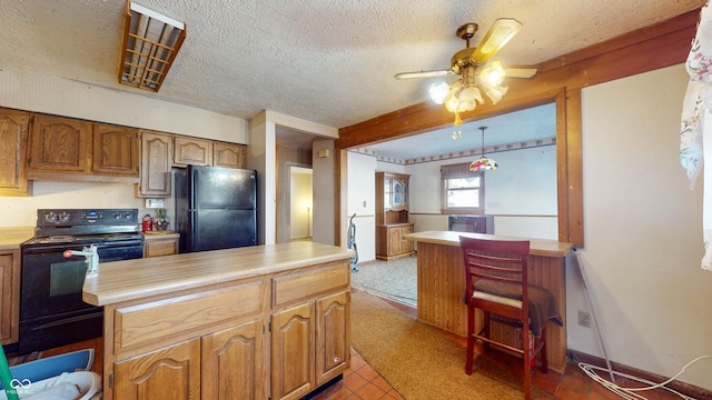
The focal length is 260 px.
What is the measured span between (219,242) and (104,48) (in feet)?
6.59

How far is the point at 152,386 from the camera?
1.08 meters

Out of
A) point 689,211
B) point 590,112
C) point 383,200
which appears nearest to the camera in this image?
point 689,211

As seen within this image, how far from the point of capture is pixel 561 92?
2.22m

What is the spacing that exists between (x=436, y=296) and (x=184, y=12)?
3061 millimetres

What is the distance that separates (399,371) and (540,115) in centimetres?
391

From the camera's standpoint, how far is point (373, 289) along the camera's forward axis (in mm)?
3830

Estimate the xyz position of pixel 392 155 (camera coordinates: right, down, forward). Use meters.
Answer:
(0.89, -1.10, 6.43)

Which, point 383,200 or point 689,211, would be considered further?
point 383,200

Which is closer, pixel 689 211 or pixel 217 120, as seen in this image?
pixel 689 211

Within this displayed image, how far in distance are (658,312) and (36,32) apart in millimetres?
4819

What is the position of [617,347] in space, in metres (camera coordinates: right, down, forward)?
(1.94, 1.09, 1.95)

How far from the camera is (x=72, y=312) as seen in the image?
2346mm

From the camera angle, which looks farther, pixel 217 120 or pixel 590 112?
pixel 217 120

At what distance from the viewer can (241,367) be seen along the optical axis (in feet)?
4.33

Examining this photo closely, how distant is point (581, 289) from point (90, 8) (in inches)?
156

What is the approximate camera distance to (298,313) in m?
1.53

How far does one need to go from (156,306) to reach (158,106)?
2919 millimetres

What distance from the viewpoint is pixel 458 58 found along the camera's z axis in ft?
5.96

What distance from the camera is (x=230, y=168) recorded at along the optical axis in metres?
3.45

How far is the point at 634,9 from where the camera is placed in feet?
5.52

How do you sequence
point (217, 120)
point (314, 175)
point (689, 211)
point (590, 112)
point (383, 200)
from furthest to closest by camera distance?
1. point (383, 200)
2. point (314, 175)
3. point (217, 120)
4. point (590, 112)
5. point (689, 211)

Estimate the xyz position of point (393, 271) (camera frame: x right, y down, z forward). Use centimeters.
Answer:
(69, 132, 484)
